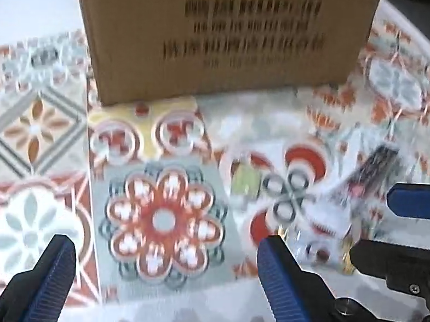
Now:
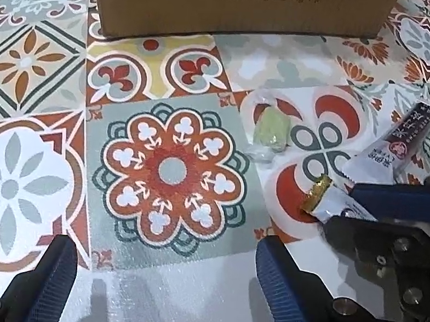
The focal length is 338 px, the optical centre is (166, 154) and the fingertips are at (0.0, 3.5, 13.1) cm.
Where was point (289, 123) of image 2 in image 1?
[260, 175]
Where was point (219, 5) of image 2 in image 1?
[199, 72]
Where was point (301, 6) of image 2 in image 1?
[272, 65]
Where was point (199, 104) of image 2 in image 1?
[184, 163]
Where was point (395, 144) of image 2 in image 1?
[353, 187]
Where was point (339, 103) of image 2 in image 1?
[306, 152]
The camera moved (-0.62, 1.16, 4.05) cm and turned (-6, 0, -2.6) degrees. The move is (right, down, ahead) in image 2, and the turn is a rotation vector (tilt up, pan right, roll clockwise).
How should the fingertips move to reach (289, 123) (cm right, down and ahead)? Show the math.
In image 1: (260, 175)
Lens distortion: too large to triangulate
Depth ≈ 18.3 cm
Right of the camera ≈ 7.0 cm
Down from the camera ≈ -1.8 cm
From the fingertips = (right, down, depth) - fingertips = (7.0, -1.8, 18.3) - (0.0, 3.5, 13.1) = (7.0, -5.3, 5.2) cm
Would the fingertips close on that exact spot? no
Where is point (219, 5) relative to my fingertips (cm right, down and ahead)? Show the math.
In image 1: (199, 72)
Lens distortion: too large to triangulate
Depth ≈ 20.8 cm
Right of the camera ≈ 3.6 cm
Down from the camera ≈ -10.0 cm
From the fingertips = (right, down, depth) - fingertips = (3.6, -10.0, 20.8) - (0.0, 3.5, 13.1) = (3.6, -13.5, 7.7) cm
Would the fingertips close on that exact spot? no
